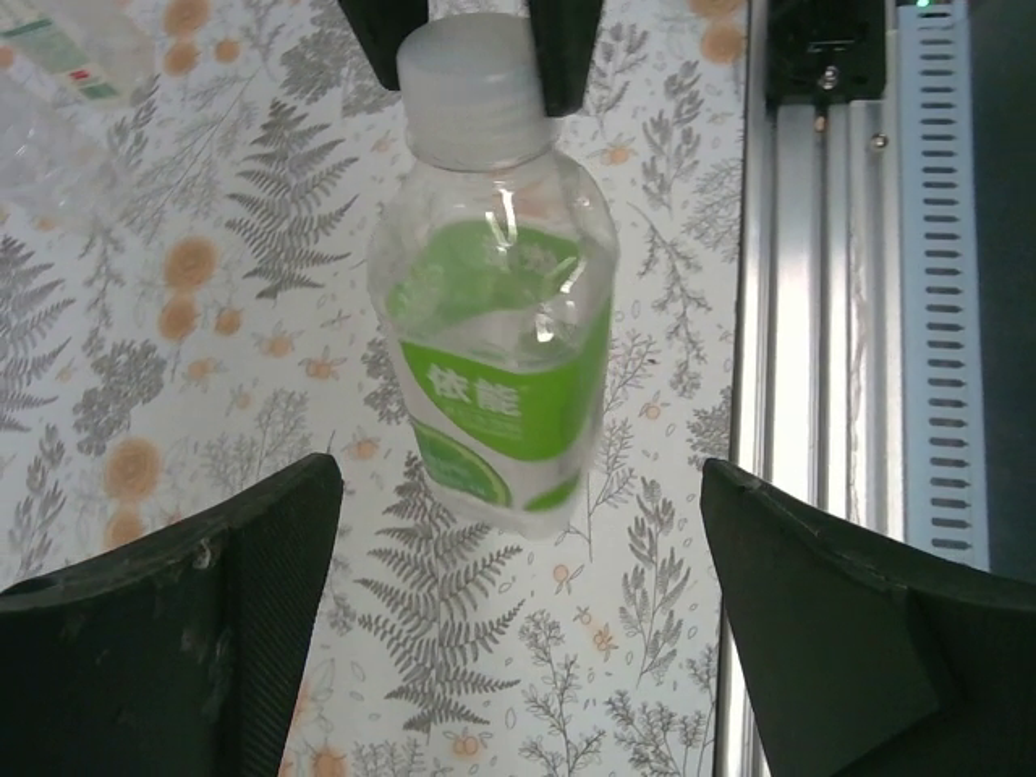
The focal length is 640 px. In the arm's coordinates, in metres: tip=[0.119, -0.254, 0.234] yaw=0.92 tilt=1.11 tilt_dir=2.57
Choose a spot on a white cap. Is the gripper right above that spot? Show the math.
White cap: at (470, 76)
Going straight down, the gripper lands at: (541, 484)
Offset right in the picture ≈ -0.001 m
Offset up in the picture ≈ 0.069 m
Picture right, in the arm's axes = (cos(yaw), sin(yaw)) = (cos(0.92), sin(0.92)) = (0.606, 0.796)
Picture up, in the arm's axes = (-sin(yaw), cos(yaw)) = (-0.796, 0.606)
Move = offset right × picture right + offset up × picture up = -0.001 × (0.606, 0.796) + 0.069 × (-0.796, 0.606) = (-0.056, 0.041) m
New position = tip + move = (0.119, -0.254) + (-0.056, 0.041) = (0.063, -0.213) m
Length of the move = √((-0.056)² + 0.041²) = 0.069 m
Lined up (within 0.02 m)? 0.069 ≥ 0.02, so no
